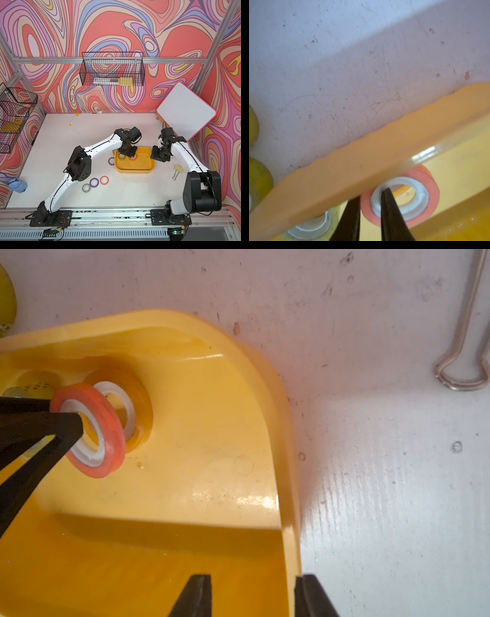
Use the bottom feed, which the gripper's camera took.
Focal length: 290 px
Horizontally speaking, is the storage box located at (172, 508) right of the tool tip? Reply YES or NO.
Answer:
NO
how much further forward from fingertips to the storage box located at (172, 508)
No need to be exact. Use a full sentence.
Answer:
The remaining forward travel before the fingers are even with the storage box located at (172, 508) is 10 cm.
